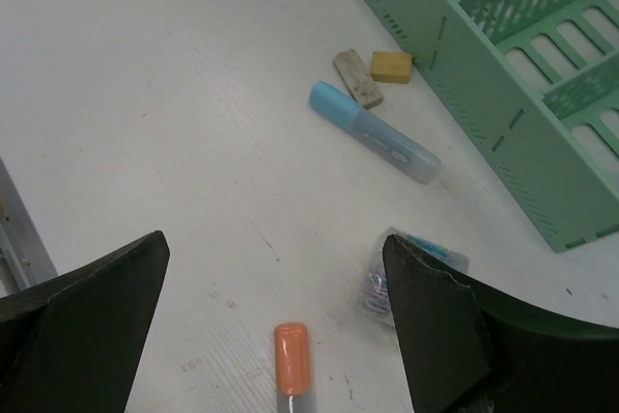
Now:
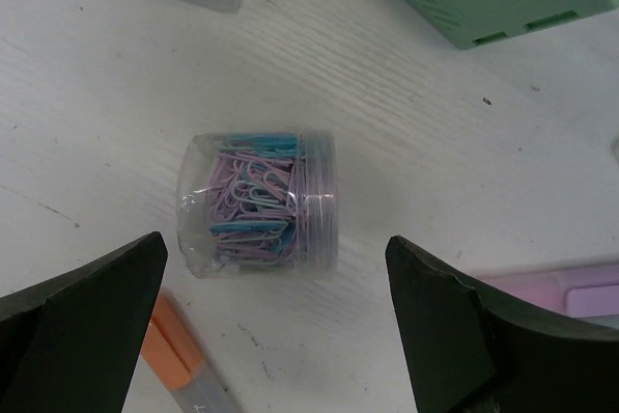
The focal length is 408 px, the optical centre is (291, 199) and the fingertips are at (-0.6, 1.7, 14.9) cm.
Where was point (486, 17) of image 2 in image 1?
[574, 227]
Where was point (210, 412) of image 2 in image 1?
out of view
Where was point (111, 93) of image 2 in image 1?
[337, 197]
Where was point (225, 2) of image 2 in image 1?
[424, 177]
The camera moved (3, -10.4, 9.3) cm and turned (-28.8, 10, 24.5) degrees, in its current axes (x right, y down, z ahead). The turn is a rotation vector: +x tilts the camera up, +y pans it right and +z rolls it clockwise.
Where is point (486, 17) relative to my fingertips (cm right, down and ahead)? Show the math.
Same point in image 1: (574, 227)
Lens distortion: small
With the camera's turn undone = (574, 227) rotated by (28.8, -10, -24.5) degrees = (457, -96)
Shift in y = -96 - 17 = -113 px
Pixels from centre = -96 - 199 = -295 px
Depth = (focal length * move down - pixels from centre * move ahead) / shift = (408 * (-10.4) - (-295) * 9.3) / (-113) = (-4243.2 - (-2743.5)) / (-113) = -1499.7 / (-113) = 13.3 cm
Right of the camera ≈ 6.5 cm
Down from the camera ≈ -6.0 cm
Offset = (right, down, depth) - fingertips = (6.5, -6.0, 13.3) - (-0.6, 1.7, 14.9) = (7.1, -7.7, -1.6) cm
Would the fingertips close on that exact spot? no
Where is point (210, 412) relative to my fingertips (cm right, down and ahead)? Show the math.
Same point in image 1: out of view, so can't triangulate
Estimated depth ≈ 20.8 cm
Right of the camera ≈ -4.2 cm
Down from the camera ≈ 11.0 cm
Offset = (right, down, depth) - fingertips = (-4.2, 11.0, 20.8) - (-0.6, 1.7, 14.9) = (-3.6, 9.3, 5.9) cm
Would the fingertips close on that exact spot? no
